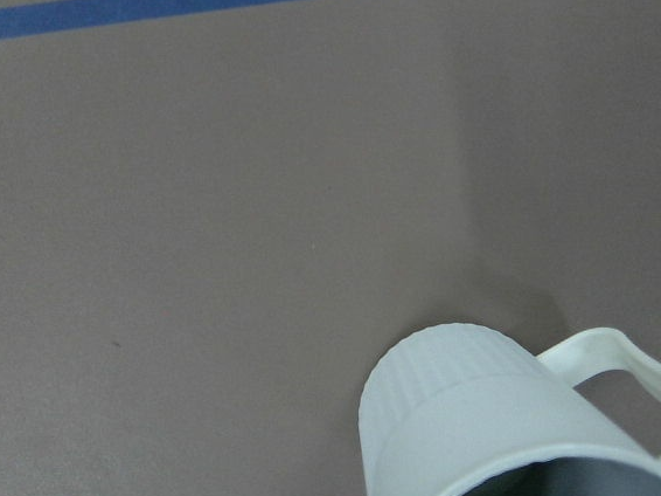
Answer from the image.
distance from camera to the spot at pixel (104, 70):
7.6 inches.
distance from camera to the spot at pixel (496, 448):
5.2 inches.
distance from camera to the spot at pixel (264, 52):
7.7 inches.
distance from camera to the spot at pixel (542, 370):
7.0 inches.
